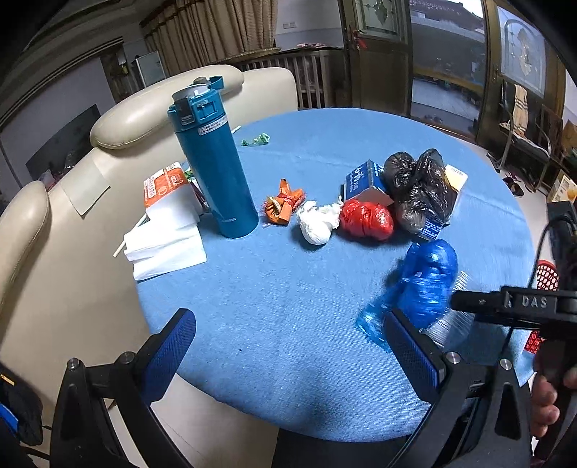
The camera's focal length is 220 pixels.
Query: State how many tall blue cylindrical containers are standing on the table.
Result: There is one tall blue cylindrical container standing on the table.
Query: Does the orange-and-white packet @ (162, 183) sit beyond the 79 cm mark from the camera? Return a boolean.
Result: false
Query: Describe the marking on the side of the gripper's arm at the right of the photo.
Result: The dark arm has the word "DENSO" printed on it in white letters.
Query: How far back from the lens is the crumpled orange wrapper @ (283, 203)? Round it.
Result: 34 cm
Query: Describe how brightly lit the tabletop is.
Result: The tabletop is evenly and fairly brightly lit, so the items on it are easy to see.
